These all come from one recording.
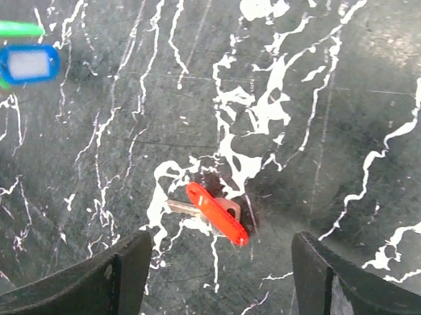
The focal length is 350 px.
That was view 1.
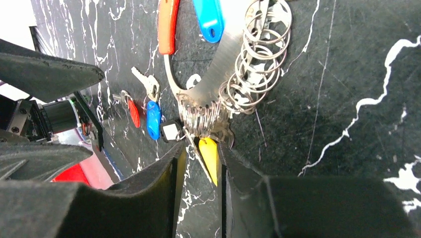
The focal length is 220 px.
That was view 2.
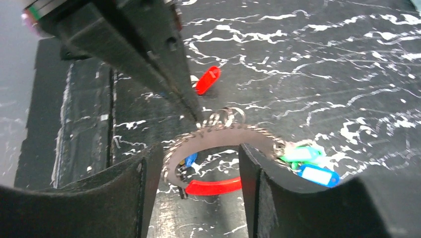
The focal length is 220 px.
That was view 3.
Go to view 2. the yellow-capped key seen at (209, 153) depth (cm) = 17.1
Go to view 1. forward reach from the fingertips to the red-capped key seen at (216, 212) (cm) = 3.9
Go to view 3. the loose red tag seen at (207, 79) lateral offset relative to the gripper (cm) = 0.5 right
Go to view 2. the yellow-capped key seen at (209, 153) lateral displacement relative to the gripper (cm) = 0.7 right
